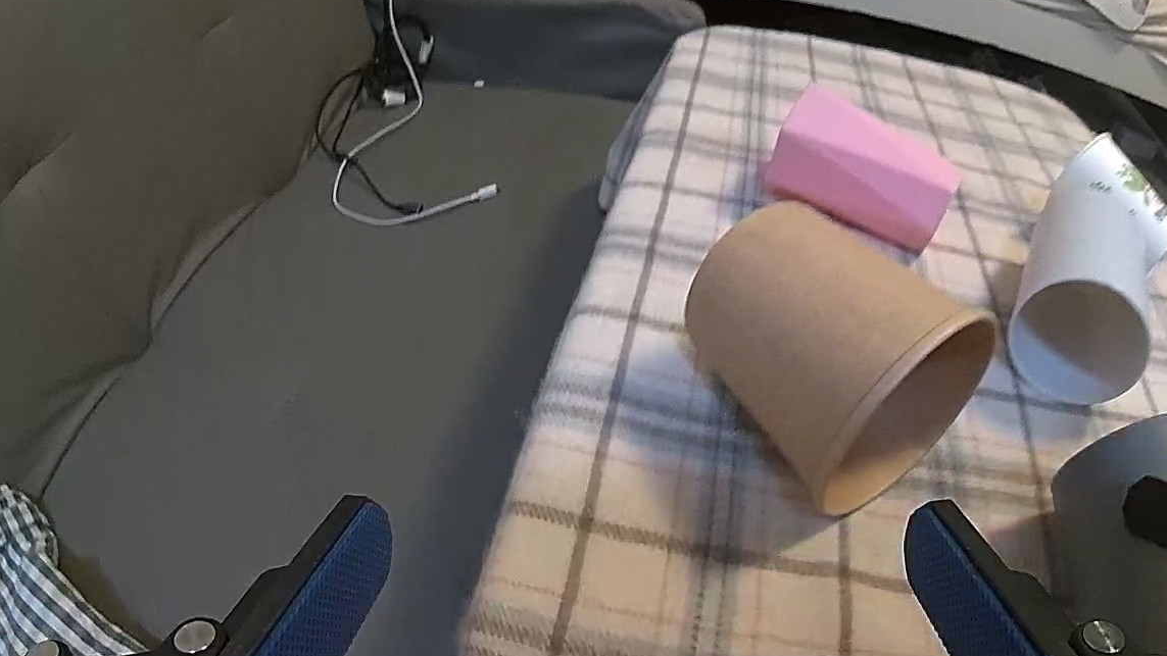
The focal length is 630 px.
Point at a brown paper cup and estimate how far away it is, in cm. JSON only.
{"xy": [838, 347], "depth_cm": 17.9}
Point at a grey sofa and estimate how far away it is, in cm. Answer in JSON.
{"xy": [159, 199], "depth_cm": 52.7}
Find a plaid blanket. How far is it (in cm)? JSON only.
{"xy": [731, 607], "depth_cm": 19.4}
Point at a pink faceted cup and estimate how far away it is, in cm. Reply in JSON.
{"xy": [859, 179], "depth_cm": 30.3}
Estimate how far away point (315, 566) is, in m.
0.082
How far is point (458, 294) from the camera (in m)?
0.579
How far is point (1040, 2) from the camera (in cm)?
117.8
